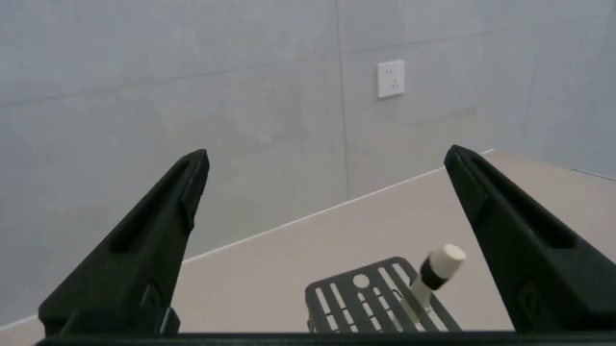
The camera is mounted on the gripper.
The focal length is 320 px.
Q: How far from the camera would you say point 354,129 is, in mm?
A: around 820 mm
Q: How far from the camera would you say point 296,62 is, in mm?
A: around 690 mm
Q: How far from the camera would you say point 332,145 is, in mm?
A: around 801 mm
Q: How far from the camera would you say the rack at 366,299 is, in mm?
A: around 299 mm
